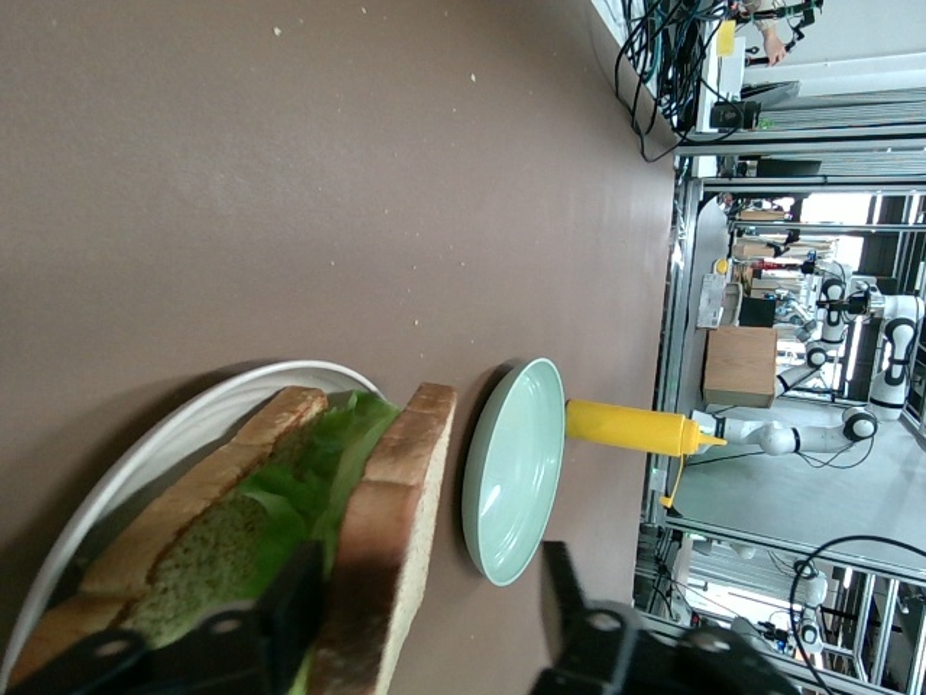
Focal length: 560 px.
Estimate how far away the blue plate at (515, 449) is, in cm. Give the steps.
True span ~ 19.3 cm
Opposite edges: (491, 579), (534, 360)
Apparent span = sqrt((534 - 491)**2 + (579 - 360)**2) = 223 px
Distance from the camera = focal length * true span / apparent span = 560 * 19.3 / 223 = 48.5 cm
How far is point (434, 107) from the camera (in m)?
0.345
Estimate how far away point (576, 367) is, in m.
0.712
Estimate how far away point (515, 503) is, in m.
0.539
